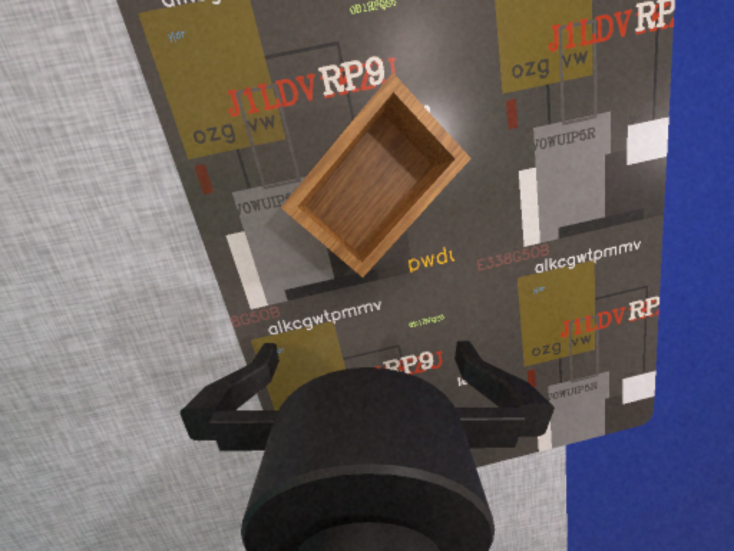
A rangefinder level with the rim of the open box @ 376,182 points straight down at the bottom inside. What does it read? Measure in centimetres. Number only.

4.2

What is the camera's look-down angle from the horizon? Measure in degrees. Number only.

75

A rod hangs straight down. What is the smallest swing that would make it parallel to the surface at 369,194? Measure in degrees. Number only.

90

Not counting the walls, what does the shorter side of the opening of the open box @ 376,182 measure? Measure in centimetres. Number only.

5.1

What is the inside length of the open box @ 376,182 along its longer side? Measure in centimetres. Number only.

8.2

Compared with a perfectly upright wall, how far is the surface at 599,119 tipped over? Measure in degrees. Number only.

90

